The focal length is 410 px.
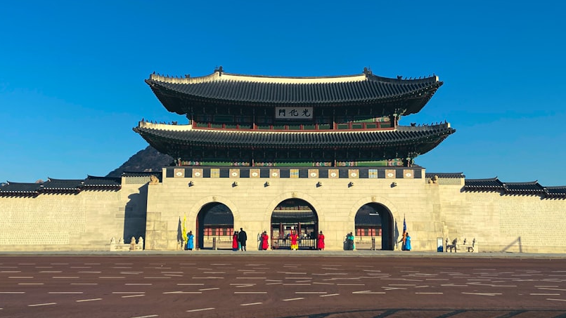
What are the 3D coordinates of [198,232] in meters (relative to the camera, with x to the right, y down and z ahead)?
(-7.12, 6.17, 34.99)

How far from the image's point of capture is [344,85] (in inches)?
1543

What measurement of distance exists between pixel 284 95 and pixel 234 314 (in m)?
30.1

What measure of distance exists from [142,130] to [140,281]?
19.4 metres

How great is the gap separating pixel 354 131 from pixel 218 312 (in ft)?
92.0

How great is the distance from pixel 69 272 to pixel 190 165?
1709cm

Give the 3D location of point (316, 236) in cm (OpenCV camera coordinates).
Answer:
(273, 642, 3396)

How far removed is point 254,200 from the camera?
110 feet

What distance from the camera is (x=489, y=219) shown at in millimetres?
33283

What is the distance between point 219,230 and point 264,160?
22.7m

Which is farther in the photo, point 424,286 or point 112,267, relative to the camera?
point 112,267

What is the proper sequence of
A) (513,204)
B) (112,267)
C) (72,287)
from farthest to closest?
(513,204), (112,267), (72,287)

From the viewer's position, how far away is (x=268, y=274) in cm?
1734

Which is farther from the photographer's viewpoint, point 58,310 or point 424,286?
point 424,286

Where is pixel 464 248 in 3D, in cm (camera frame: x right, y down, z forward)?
(1402, 690, 3173)

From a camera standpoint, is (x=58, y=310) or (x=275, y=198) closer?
(x=58, y=310)

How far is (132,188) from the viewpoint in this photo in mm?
34494

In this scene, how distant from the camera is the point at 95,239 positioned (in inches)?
1320

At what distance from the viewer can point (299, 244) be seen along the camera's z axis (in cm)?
4810

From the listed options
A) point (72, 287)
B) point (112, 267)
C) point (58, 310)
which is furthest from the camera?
point (112, 267)

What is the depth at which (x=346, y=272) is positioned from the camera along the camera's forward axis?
1863 cm

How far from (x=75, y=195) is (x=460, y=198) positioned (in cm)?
3145

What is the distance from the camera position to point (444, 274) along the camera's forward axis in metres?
17.6
